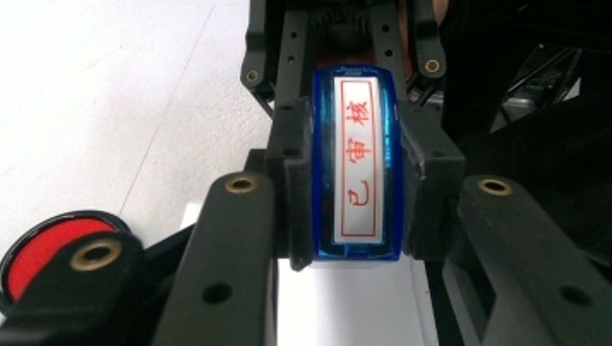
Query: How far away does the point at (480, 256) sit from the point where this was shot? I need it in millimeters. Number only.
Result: 69
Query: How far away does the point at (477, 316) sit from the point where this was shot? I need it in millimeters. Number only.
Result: 73
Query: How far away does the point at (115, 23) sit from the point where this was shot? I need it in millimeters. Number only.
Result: 400
